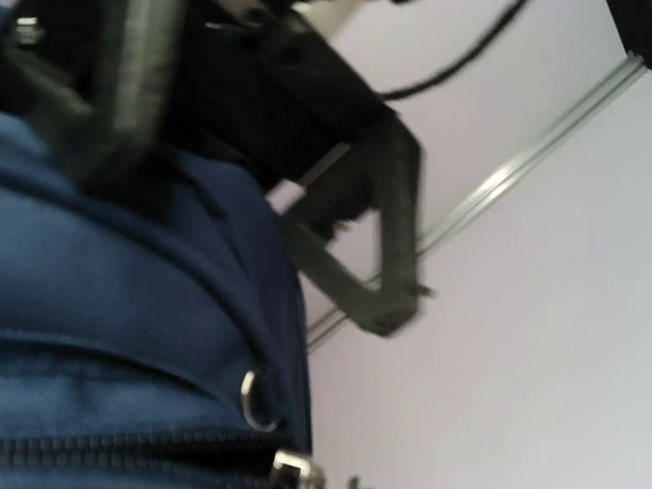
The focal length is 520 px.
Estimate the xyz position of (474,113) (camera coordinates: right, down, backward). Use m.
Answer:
(0.239, -0.205, -0.781)

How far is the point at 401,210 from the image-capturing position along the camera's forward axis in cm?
16.6

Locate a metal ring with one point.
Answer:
(252, 398)

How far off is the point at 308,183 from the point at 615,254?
602 millimetres

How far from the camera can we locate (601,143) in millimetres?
771

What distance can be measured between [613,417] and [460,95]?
49.6 centimetres

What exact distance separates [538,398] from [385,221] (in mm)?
538

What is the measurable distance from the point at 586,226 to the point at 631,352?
21.3 cm

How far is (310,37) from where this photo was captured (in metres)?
0.157

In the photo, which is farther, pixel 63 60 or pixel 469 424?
pixel 469 424

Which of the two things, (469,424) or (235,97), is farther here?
(469,424)

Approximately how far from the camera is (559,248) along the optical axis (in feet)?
2.338

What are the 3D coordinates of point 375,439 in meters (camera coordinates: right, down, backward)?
(0.078, 0.280, -0.719)

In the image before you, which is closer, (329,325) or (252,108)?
(252,108)

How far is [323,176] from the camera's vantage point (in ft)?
0.636

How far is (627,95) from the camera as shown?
2.594ft

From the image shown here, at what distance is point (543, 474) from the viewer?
0.540 metres

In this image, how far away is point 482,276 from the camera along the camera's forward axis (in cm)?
77.6
